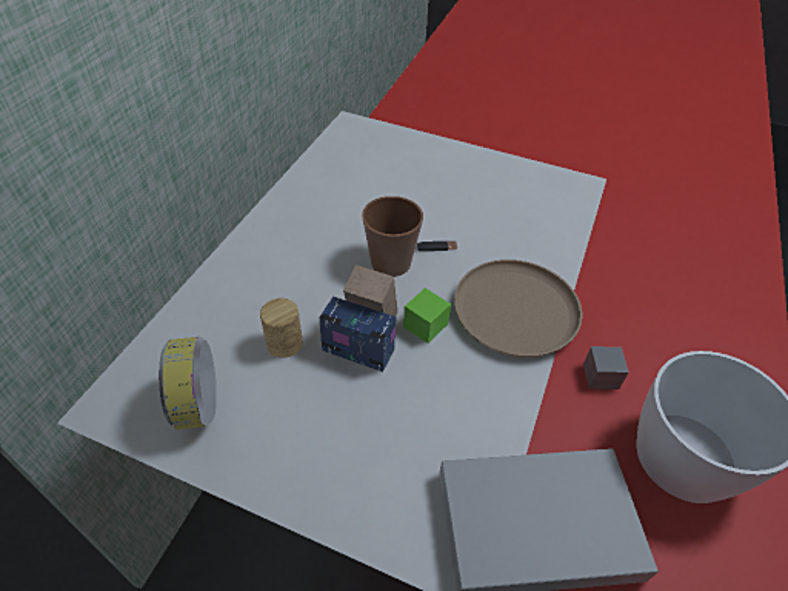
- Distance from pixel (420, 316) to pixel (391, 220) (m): 0.148
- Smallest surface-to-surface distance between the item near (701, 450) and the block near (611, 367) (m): 0.033
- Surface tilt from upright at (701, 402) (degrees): 12
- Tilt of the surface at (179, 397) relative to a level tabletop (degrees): 52
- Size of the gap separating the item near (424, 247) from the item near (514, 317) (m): 0.047
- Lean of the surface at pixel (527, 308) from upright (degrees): 90
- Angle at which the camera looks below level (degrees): 48
